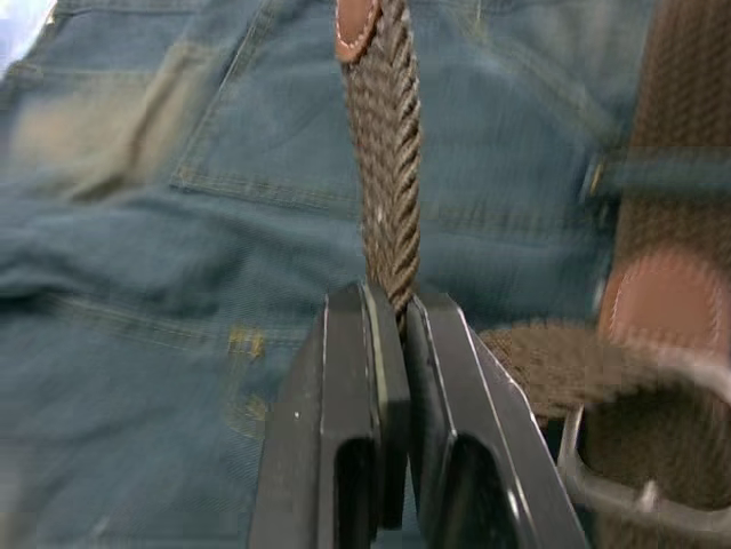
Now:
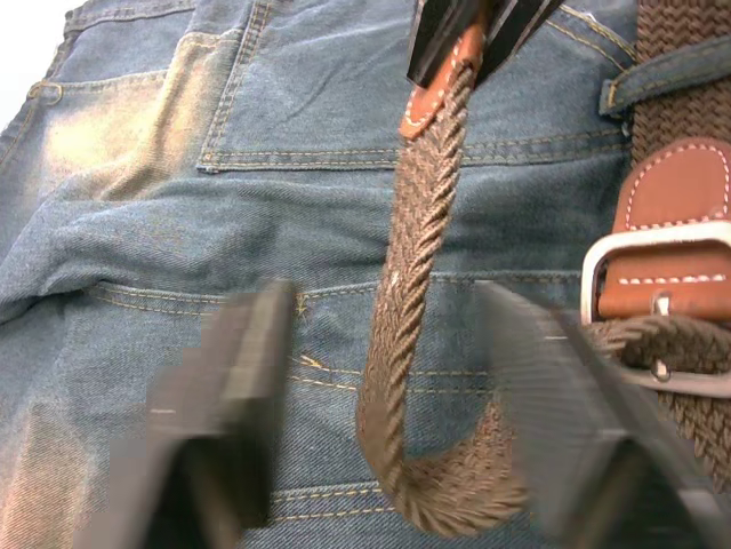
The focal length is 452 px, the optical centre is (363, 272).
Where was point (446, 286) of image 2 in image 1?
hidden
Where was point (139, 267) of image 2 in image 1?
[91, 283]
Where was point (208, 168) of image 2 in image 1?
[180, 187]
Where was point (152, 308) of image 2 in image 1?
[99, 327]
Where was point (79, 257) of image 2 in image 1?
[29, 264]
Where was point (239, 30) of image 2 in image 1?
[233, 47]
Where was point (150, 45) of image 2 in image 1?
[141, 42]
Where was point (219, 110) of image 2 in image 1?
[202, 126]
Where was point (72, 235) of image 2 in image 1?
[25, 239]
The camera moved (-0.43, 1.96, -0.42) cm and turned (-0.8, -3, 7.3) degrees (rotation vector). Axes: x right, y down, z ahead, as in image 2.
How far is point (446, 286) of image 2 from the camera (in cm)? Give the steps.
Match in image 1: hidden, so can't triangulate
Depth by eye ≈ 15.9 cm
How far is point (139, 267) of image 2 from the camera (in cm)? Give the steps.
Match in image 1: (91, 283)
Lens distortion: small
Without the rotation = (91, 283) rotated by (0.8, 3, -7.3) degrees = (125, 308)
Shift in y = 308 − 267 = 41 px
Pixels from centre = 308 − 272 = 36 px
Depth = (focal length × move down − pixels from centre × move ahead) / shift = (452 × 1.96 − 36 × (-0.42)) / 41 = (885.92 − (-15.12)) / 41 = 901.04 / 41 = 22.0 cm
